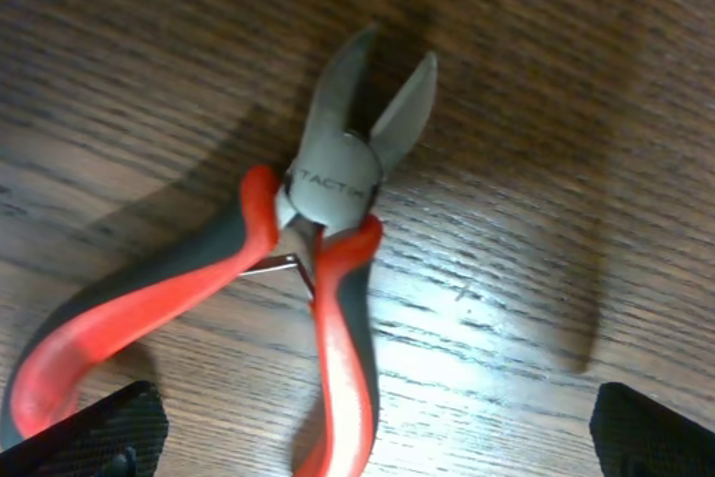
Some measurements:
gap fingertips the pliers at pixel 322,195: 0.049m.
